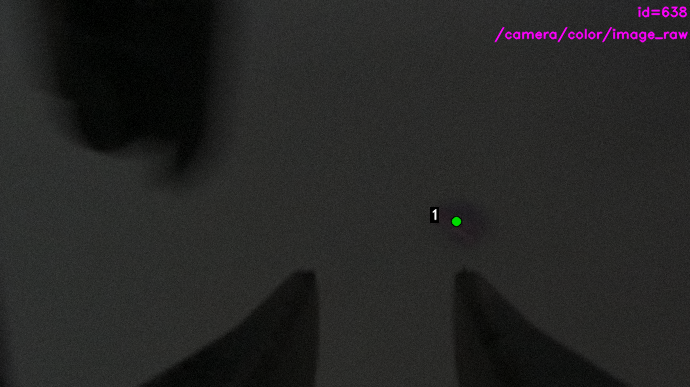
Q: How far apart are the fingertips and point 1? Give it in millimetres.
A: 309 mm
